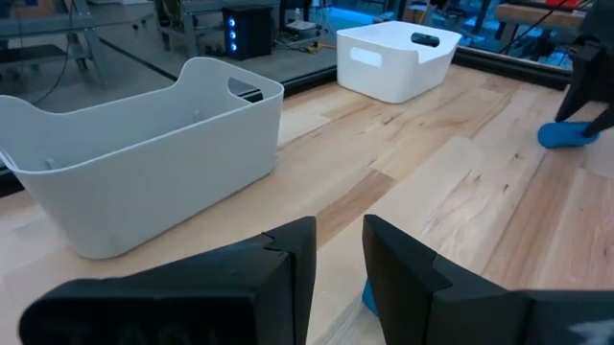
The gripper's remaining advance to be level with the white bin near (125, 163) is 79 mm.
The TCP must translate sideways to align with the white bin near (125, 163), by 121 mm left.
